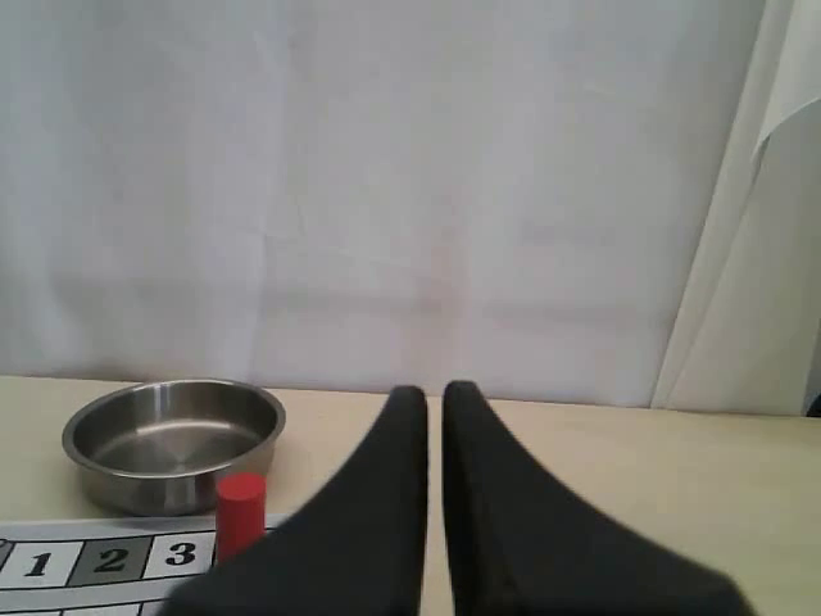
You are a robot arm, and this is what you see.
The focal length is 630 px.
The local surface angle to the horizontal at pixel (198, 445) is 1°.
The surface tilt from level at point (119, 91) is 87°.
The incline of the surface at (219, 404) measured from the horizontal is 69°.
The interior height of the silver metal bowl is 0.044m.
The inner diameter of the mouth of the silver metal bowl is 0.171m.
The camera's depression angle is 18°.
